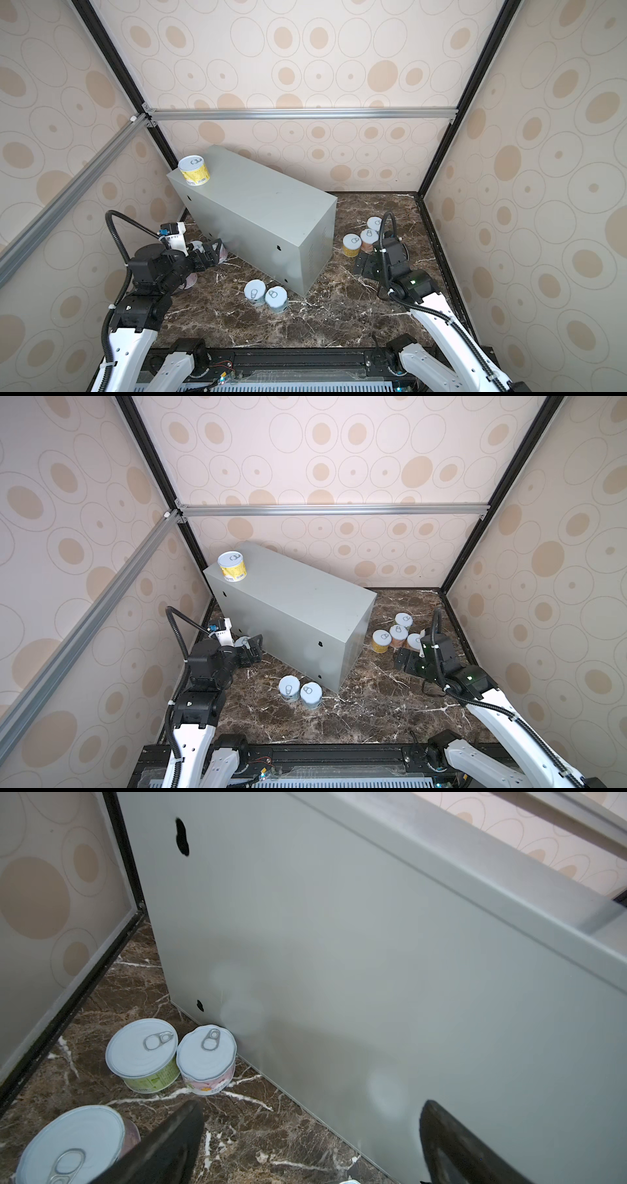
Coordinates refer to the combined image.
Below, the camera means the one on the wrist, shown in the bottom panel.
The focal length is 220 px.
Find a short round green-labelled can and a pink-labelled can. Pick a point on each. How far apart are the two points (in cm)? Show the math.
Short round green-labelled can: pixel (143, 1055), depth ≈ 27.5 cm
Pink-labelled can: pixel (206, 1057), depth ≈ 29.5 cm
Offset across the image ≈ 7.2 cm
Depth offset = 29.5 − 27.5 = 2.0 cm
Straight-line distance = √(offset across the image² + depth offset²) = √(7.2² + 2.0²) = 7.5 cm
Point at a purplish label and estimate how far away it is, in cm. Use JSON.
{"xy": [131, 1137], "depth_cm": 24.6}
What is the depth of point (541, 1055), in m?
0.124
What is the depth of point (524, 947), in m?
0.102
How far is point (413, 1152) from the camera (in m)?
0.255
